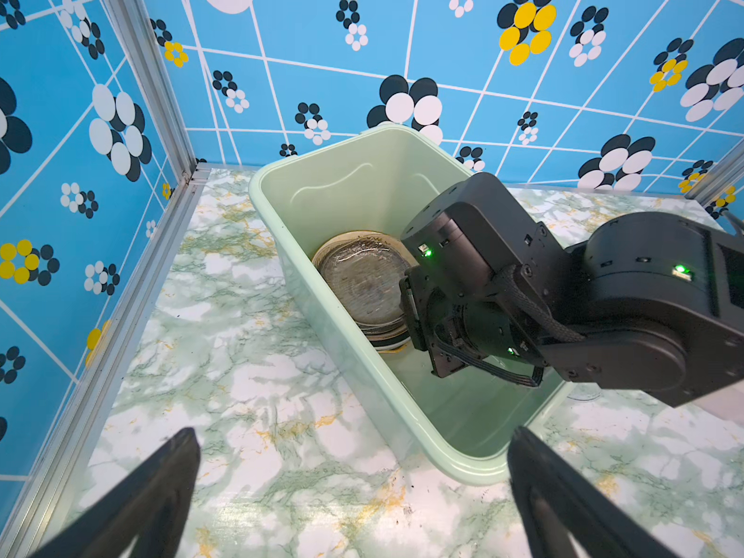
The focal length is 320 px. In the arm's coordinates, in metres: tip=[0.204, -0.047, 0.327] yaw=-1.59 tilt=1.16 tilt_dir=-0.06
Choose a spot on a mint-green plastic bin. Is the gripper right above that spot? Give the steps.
Mint-green plastic bin: pixel (365, 183)
Spot straight below the gripper: (318, 516)
Error right in the image ≈ 0.048 m
Error up in the image ≈ 0.376 m
Image right, in the arm's axes = (cos(yaw), sin(yaw)) = (cos(-1.59), sin(-1.59)) = (-0.019, -1.000)
Image up, in the arm's axes = (-sin(yaw), cos(yaw)) = (1.000, -0.019)
Move = error right × image right + error up × image up = 0.048 × (-0.019, -1.000) + 0.376 × (1.000, -0.019) = (0.375, -0.055) m
Target = tip + move = (0.204, -0.047) + (0.375, -0.055) = (0.579, -0.102) m
Length of the move = √(0.375² + (-0.055)²) = 0.379 m
Lined up (within 0.02 m)? 0.379 ≥ 0.02, so no
